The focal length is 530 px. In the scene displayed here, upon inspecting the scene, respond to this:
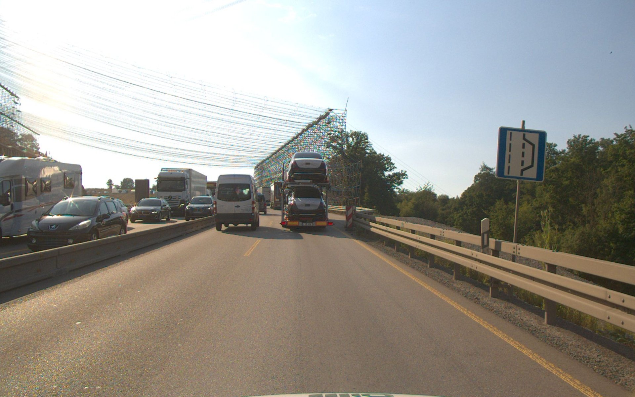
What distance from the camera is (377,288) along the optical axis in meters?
9.34

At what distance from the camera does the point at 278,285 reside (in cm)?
971

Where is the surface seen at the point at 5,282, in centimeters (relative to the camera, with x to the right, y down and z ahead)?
(-512, 134, 863)

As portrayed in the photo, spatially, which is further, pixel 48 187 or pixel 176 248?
pixel 48 187

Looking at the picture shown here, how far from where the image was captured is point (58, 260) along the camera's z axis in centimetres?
1060

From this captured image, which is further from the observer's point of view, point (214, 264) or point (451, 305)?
point (214, 264)

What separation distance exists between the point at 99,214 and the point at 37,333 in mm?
10339

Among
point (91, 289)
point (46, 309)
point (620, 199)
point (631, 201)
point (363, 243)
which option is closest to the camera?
point (46, 309)

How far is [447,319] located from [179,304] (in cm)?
387

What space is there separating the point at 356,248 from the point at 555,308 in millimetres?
10408

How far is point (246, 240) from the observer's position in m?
20.1

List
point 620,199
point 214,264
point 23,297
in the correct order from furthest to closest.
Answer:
point 620,199 → point 214,264 → point 23,297

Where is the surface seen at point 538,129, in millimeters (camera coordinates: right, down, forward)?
(3403, -992, 8434)

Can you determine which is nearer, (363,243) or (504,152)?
(504,152)

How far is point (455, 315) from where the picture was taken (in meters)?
7.26

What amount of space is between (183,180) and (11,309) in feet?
126

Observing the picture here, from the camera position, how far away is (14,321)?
22.2 feet

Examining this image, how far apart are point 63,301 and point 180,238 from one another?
13.2 m

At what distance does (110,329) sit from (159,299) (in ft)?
5.62

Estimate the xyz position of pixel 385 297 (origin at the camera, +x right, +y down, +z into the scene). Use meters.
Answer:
(1.01, 1.55, 8.50)

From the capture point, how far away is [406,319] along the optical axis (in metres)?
6.98

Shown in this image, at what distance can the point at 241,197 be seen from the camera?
977 inches

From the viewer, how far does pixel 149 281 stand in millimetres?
10070
